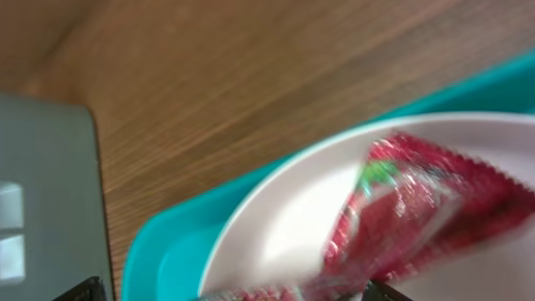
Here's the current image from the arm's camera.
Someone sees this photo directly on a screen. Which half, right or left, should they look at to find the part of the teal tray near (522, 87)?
right

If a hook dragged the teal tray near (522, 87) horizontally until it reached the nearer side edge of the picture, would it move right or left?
right

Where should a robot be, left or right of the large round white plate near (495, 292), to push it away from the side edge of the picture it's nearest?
right

